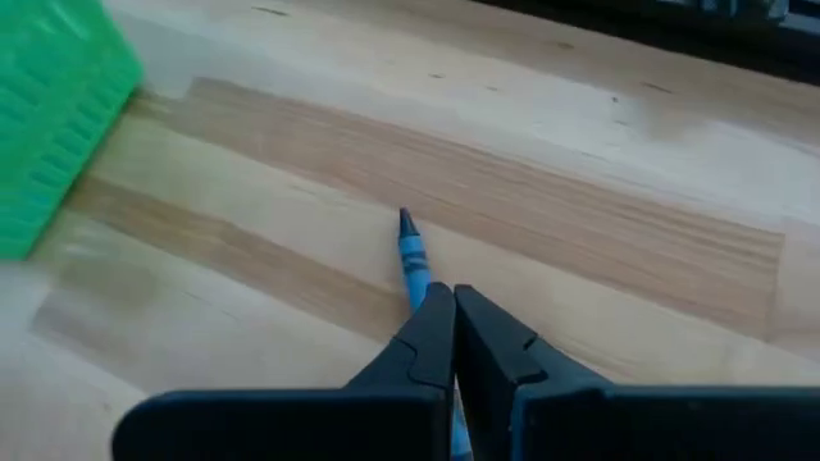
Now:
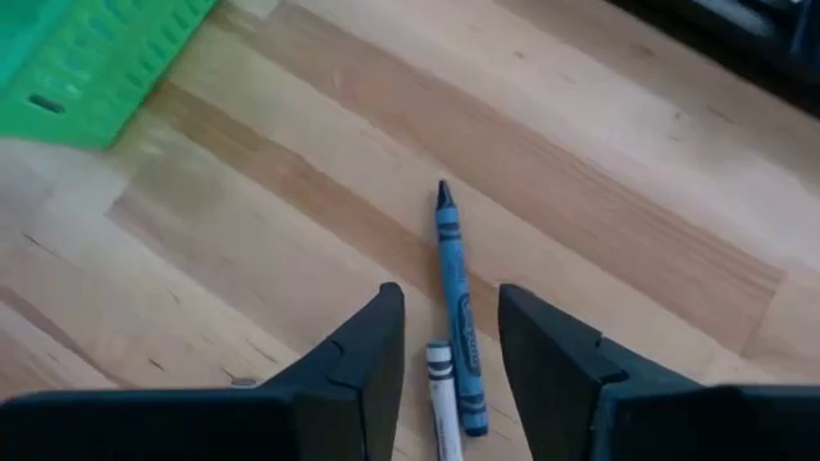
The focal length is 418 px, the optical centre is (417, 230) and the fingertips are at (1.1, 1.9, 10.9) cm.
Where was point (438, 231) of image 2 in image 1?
[403, 264]
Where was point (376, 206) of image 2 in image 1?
[324, 263]
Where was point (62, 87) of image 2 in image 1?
out of view
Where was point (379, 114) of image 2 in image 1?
[310, 166]
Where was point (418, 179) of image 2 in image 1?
[365, 226]
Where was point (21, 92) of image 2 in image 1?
out of view
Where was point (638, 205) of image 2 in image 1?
[600, 198]
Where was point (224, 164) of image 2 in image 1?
[157, 250]
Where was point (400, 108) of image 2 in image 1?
[331, 155]
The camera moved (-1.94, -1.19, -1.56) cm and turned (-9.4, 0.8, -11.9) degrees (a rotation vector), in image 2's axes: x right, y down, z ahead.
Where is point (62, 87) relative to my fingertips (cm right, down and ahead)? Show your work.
Match in image 1: out of view, so can't triangulate
Estimated depth ~ 12.5 cm
Right of the camera ~ -10.8 cm
Down from the camera ~ -4.3 cm
From the fingertips = (right, down, depth) - fingertips = (-10.8, -4.3, 12.5) - (1.1, 1.9, 10.9) = (-11.9, -6.2, 1.6) cm
Would closing now pinch that exact spot? no
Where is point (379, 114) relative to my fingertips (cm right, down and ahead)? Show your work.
Match in image 1: (310, 166)
Lens distortion: small
With the camera's turn undone = (310, 166) rotated by (9.4, -0.8, 11.9) degrees = (322, 71)
Shift in x = 322 - 379 = -57 px
Pixels from centre = 322 - 417 = -95 px
Depth = (focal length * move right - pixels from centre * move ahead) / shift = (418 * (-1.94) - (-95) * (-1.56)) / (-57) = (-810.92 - 148.2) / (-57) = -959.12 / (-57) = 16.8 cm
Right of the camera = (x - centre x) * depth / focal length = (379 - 417) * 16.8 / 418 = -1.5 cm
Down from the camera = (y - centre y) * depth / focal length = (114 - 230) * 16.8 / 418 = -4.7 cm
From the fingertips = (right, down, depth) - fingertips = (-1.5, -4.7, 16.8) - (1.1, 1.9, 10.9) = (-2.6, -6.6, 5.9) cm
Would closing now pinch that exact spot? no
